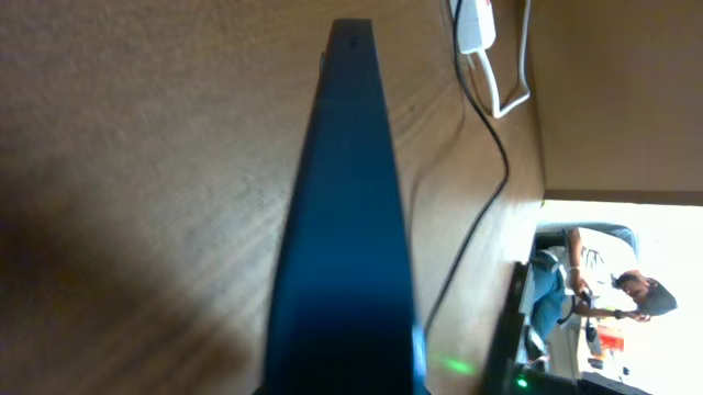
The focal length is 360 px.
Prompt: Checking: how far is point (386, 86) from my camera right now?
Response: 0.247 meters.

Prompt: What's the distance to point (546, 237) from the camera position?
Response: 2.303 meters.

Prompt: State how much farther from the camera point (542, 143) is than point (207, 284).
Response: 0.594 meters.

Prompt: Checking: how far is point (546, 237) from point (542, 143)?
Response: 1.832 meters.

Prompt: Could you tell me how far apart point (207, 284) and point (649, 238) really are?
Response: 2.670 meters.

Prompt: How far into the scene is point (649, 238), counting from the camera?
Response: 2.085 meters.

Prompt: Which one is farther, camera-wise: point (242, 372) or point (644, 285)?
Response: Point (644, 285).

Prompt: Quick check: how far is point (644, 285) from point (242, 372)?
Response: 2.540 meters.

